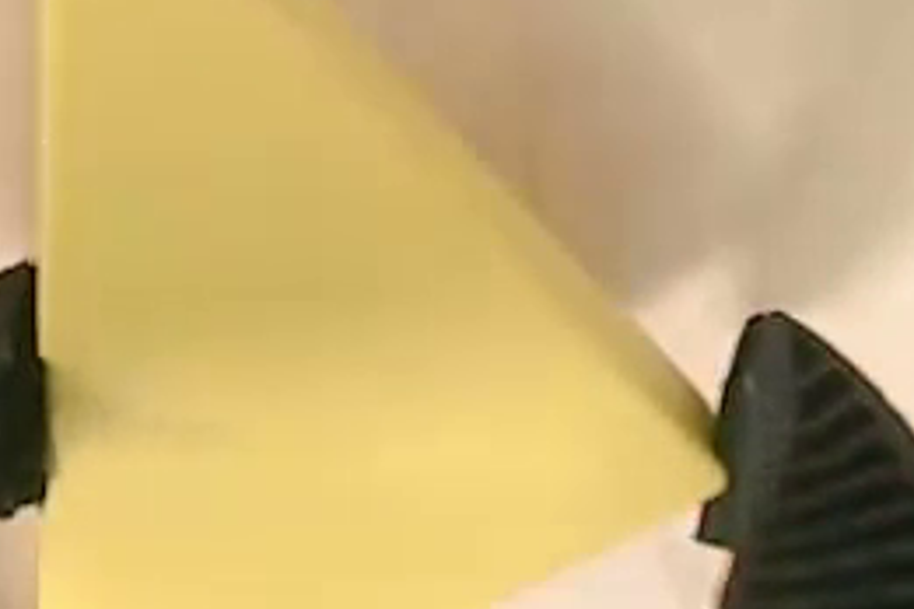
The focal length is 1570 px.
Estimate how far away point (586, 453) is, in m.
0.11
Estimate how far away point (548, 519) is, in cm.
11.3
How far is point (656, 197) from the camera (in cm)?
12.6
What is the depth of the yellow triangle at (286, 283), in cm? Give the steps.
Actual size ≈ 3.9 cm
Edge pixels: (40, 283), (597, 283)
Size in pixels = 597 - 40 = 557 px
Distance from the camera = focal length · actual size / size in pixels = 1570 · 3.9 / 557 = 11.0 cm
